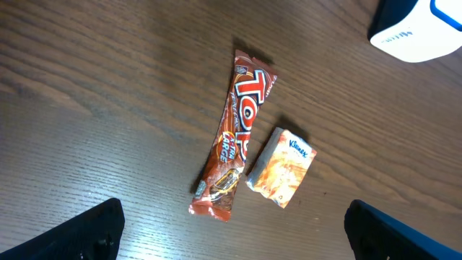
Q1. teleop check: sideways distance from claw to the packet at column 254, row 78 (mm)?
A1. Right 21 mm.

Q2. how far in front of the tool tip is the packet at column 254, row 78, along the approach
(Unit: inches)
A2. 6.0 in.

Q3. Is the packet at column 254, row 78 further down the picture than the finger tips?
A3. No.

